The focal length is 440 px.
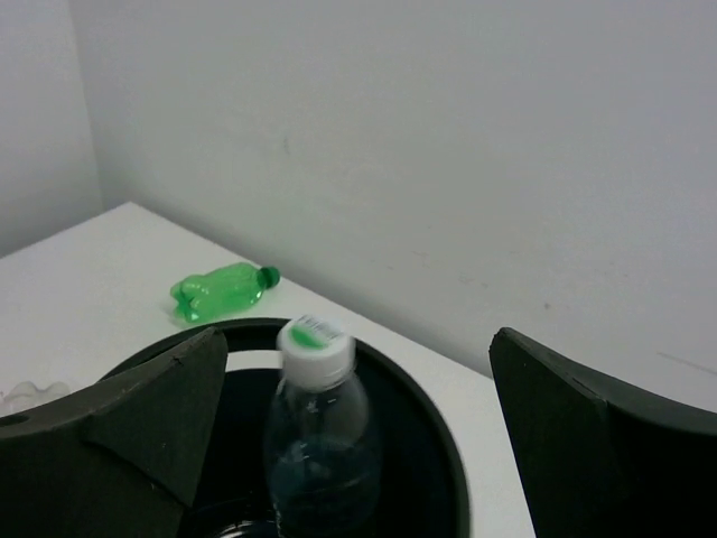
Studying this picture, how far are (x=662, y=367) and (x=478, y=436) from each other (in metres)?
0.23

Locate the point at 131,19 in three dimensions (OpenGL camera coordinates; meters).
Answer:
(-0.323, 0.350, -0.598)

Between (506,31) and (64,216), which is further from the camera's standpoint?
(64,216)

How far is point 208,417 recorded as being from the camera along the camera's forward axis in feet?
0.43

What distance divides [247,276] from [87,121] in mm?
420

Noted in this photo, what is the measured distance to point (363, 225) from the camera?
0.60 m

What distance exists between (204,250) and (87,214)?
0.26 meters

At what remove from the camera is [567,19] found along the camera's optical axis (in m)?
0.39

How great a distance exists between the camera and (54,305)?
0.54 meters

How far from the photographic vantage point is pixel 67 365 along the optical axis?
1.591 feet

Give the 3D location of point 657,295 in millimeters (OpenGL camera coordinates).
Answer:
(314, -22, -472)

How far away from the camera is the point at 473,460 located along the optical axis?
0.51 m

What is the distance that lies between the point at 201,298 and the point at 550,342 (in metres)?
0.44

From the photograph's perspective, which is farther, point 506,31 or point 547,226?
point 547,226

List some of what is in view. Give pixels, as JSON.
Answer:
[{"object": "black bin", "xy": [443, 447]}, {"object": "white cap", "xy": [318, 356]}]

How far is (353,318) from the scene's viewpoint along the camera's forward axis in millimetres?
650

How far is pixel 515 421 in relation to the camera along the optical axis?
0.13m

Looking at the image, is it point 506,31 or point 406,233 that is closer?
point 506,31
